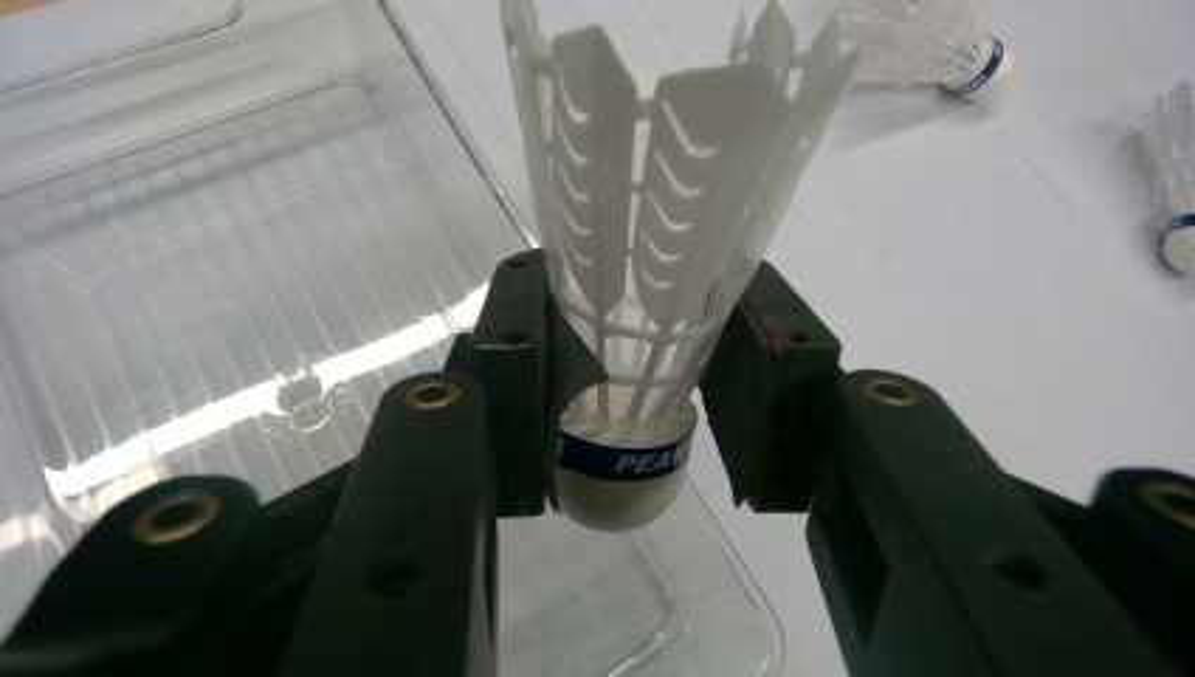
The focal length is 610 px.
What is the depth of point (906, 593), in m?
0.059
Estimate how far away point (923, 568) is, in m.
0.056
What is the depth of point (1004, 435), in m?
0.237
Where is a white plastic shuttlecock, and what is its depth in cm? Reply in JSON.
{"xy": [1162, 133], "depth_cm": 27.4}
